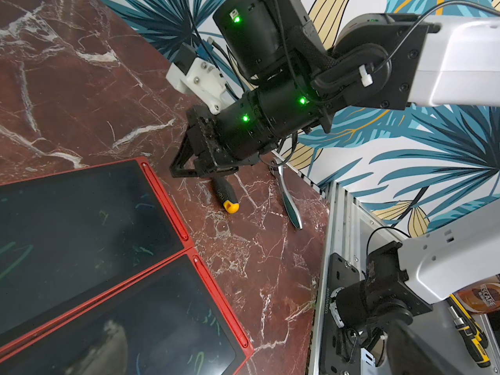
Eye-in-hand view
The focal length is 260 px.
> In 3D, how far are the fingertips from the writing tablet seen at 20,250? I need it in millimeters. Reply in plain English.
272 mm, roughly.
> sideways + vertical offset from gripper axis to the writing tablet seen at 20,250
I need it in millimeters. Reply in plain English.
The gripper should go 224 mm left and 78 mm down.
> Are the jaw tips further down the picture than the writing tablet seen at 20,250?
Yes.
